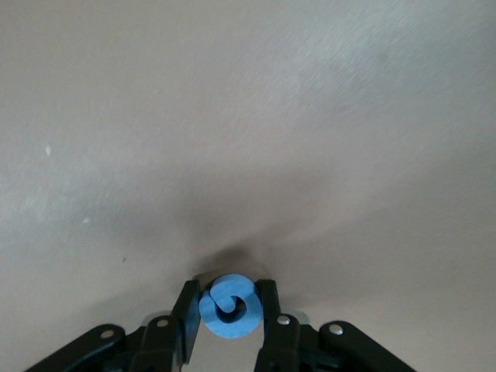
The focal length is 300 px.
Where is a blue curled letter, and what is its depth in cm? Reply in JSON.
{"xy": [229, 306], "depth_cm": 14.7}
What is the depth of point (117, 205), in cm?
15.5
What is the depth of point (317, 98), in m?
0.143
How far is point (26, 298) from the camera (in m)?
0.165
